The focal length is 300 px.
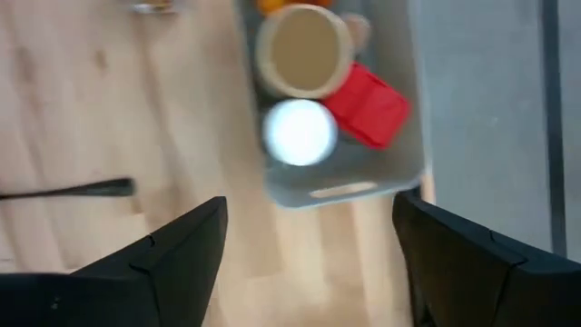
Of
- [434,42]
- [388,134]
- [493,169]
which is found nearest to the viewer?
[388,134]

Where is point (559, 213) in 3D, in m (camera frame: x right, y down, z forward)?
(1.307, 0.253, 1.406)

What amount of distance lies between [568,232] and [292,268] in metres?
1.765

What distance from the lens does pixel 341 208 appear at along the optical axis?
327 mm

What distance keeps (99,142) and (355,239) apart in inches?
11.31

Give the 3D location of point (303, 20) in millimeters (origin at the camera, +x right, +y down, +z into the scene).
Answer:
(10, -91, 190)

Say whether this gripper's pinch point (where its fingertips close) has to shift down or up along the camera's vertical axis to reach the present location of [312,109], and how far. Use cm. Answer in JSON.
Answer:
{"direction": "up", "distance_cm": 5.4}

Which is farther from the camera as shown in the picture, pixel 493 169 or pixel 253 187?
pixel 493 169

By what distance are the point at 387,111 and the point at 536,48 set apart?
4.954 feet

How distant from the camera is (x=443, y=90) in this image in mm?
1233

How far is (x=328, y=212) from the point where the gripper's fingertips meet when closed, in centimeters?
22.3

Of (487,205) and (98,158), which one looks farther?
(487,205)

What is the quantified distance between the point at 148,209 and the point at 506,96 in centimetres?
150.7

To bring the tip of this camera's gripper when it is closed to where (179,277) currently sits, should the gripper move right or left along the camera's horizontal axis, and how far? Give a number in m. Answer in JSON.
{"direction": "left", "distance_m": 0.037}

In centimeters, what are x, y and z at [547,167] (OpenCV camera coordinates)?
(120.6, 2.8, 135.5)

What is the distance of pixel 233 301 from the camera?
325mm

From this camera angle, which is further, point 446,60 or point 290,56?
point 446,60

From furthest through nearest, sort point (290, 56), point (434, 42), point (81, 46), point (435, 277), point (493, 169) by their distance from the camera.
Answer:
point (493, 169) → point (434, 42) → point (81, 46) → point (290, 56) → point (435, 277)

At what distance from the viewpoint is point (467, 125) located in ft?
4.178

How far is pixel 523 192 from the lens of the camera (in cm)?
136.3

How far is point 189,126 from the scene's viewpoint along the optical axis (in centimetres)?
29.8

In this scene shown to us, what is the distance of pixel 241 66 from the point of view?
0.976 feet

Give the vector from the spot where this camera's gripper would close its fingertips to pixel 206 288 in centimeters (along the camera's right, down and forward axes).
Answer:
(-3.5, 1.9, -2.2)

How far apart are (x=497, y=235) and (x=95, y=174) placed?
329 millimetres

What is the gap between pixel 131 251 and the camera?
66 mm

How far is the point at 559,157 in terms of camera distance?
135.4 centimetres

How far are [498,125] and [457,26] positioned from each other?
46.8 centimetres
